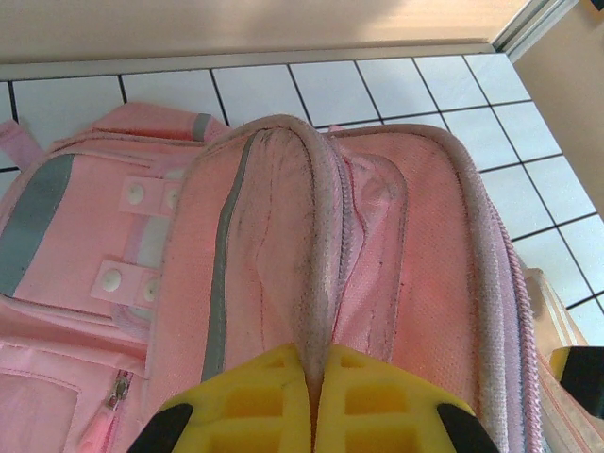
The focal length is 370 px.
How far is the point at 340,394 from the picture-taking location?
0.224 ft

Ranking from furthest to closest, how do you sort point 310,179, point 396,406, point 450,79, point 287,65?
point 450,79 → point 287,65 → point 310,179 → point 396,406

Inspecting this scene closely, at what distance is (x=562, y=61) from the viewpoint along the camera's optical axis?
0.598 m

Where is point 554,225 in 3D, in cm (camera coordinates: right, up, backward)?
(35.1, 0.5, -51.0)

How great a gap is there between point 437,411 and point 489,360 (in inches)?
1.12

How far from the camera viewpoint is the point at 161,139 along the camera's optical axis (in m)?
0.364

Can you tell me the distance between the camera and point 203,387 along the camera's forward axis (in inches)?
2.76

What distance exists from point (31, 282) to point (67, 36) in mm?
272

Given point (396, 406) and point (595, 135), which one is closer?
point (396, 406)

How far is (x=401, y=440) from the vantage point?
0.193ft

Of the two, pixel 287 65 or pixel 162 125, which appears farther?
pixel 287 65

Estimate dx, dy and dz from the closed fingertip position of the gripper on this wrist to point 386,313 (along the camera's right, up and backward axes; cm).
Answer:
(2.4, 0.9, -1.7)

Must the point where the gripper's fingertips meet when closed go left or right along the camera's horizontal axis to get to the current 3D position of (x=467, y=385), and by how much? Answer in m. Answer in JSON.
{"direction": "right", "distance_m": 0.037}

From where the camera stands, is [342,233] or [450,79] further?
[450,79]

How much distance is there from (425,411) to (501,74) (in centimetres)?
67.8

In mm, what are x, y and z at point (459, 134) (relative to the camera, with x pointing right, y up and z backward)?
(222, 132, -520)

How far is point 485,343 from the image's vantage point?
0.280 feet

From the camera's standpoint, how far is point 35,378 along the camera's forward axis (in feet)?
0.828

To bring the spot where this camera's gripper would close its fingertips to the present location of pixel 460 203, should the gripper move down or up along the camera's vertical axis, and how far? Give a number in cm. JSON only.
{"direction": "up", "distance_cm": 4.1}

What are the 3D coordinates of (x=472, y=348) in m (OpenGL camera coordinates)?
(0.041, -0.028, -0.088)

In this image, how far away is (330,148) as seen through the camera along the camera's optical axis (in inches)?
4.02

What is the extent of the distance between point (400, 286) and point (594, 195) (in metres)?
0.649

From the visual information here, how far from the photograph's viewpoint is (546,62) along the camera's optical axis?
24.34 inches

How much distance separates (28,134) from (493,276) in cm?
41.8

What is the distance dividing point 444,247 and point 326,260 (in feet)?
0.134

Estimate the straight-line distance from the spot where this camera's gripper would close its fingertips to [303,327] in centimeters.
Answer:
1.9

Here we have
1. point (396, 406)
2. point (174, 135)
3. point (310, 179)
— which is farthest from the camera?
point (174, 135)
